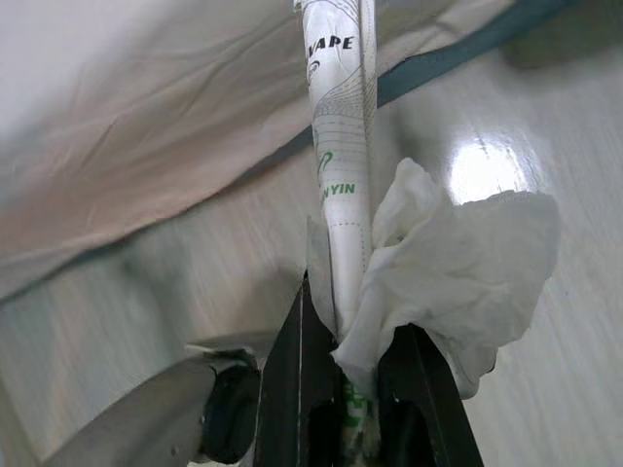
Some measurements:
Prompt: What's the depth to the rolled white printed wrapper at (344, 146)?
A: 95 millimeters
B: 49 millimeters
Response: A: 95 millimeters

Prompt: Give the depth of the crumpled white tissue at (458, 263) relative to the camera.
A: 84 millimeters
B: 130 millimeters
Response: A: 84 millimeters

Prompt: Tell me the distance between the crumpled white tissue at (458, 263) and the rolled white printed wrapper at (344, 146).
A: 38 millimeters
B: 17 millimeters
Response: A: 38 millimeters

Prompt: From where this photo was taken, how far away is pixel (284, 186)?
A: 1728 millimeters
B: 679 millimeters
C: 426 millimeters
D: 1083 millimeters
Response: B: 679 millimeters

